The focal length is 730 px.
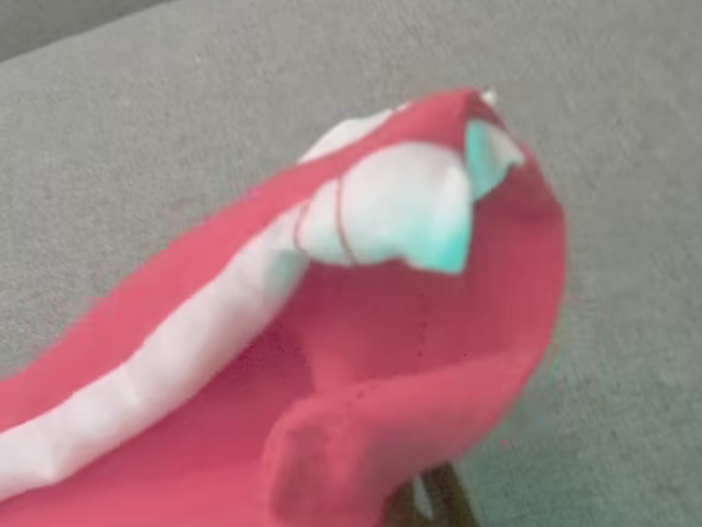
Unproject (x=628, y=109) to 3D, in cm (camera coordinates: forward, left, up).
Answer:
(20.3, -7.5, 4.1)

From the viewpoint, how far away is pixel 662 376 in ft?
0.528

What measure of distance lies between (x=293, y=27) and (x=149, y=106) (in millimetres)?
54

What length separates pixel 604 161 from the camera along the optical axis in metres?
0.195

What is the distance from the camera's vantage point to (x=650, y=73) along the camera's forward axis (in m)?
0.209

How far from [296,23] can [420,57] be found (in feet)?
0.161

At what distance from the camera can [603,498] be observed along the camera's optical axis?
0.491 feet

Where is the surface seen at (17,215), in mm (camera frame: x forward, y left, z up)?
(232, 104, 14)

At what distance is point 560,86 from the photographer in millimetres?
212

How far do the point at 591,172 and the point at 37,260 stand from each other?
0.519 ft

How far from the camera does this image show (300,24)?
254 millimetres

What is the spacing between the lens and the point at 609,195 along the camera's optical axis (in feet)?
0.620

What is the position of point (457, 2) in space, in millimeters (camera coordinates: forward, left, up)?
(243, -34, 81)

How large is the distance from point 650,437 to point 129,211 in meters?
0.156

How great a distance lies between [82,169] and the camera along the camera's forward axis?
0.237 m

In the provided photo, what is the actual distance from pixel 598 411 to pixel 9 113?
0.223 m

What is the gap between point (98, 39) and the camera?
28.2cm
